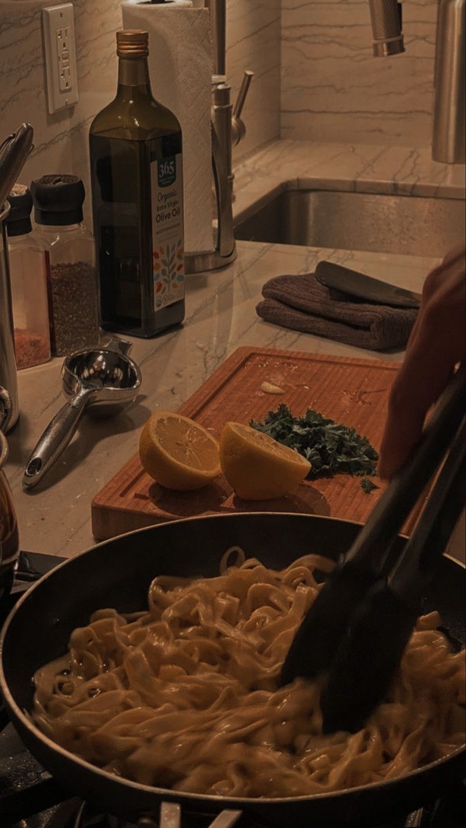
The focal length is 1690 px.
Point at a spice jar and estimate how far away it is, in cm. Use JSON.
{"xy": [27, 283], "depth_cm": 150.5}
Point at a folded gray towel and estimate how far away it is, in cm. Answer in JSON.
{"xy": [334, 313], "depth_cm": 164.0}
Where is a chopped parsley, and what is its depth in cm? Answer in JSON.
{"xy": [324, 444], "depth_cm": 134.4}
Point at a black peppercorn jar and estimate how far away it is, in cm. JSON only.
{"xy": [67, 262], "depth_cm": 152.5}
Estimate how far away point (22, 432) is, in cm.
142.4
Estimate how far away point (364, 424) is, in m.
1.42
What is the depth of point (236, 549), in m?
1.14
